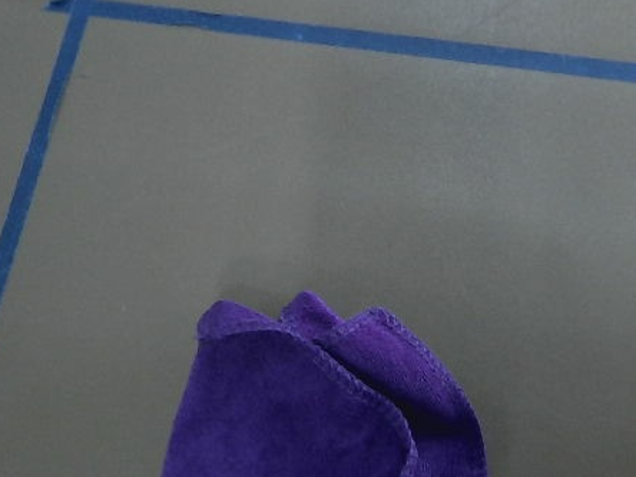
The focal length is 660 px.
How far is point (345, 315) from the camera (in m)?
0.287
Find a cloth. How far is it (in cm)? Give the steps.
Pixel: (330, 473)
Opposite edges: (169, 440), (482, 440)
Span in pixels = 482 - 169 = 313 px
Physical span ~ 12.4 cm
Distance = focal length * physical span / span in pixels = 660 * 12.4 / 313 = 26.1 cm
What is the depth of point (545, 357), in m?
0.279
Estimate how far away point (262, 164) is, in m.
0.306
